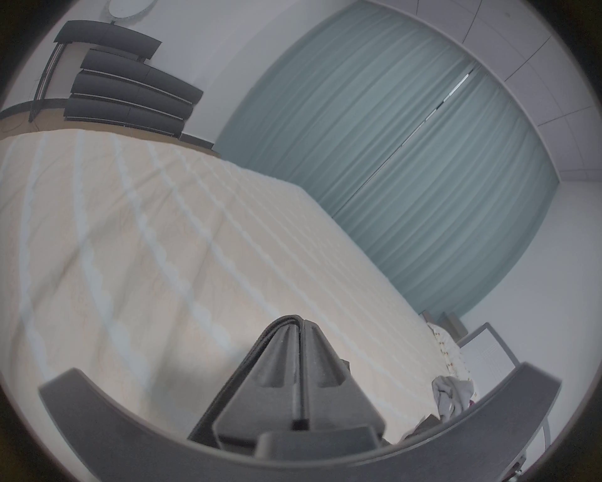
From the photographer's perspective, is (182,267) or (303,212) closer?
(182,267)

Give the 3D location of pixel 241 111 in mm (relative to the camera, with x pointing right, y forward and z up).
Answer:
(-670, 1480, 1460)

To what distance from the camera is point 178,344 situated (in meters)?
0.102

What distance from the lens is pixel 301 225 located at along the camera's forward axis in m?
0.542

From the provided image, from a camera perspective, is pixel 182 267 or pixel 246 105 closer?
pixel 182 267

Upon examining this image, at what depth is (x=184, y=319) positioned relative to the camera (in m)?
0.121

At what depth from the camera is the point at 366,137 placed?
1.165 meters

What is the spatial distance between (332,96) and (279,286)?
168.7 cm

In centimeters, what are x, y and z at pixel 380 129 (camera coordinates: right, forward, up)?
(66.5, 110.9, 93.0)

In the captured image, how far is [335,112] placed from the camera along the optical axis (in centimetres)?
119.3

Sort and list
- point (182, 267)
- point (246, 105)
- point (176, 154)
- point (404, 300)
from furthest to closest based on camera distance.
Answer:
point (246, 105) → point (404, 300) → point (176, 154) → point (182, 267)

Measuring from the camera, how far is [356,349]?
25.8cm

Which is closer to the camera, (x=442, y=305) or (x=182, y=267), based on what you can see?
(x=182, y=267)

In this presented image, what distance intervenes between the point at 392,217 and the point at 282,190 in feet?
3.229

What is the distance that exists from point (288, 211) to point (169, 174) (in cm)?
37.9

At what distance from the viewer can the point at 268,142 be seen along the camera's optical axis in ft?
4.769

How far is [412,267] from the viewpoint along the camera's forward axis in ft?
4.098

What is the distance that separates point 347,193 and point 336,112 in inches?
29.57

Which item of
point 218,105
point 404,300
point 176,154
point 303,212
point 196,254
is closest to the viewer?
point 196,254

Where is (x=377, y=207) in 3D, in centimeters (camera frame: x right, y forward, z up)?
(63.5, 125.9, 27.9)

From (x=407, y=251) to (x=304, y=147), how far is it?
1290 mm

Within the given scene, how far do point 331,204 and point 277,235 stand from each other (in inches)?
43.40

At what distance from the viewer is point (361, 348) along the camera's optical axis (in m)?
0.274
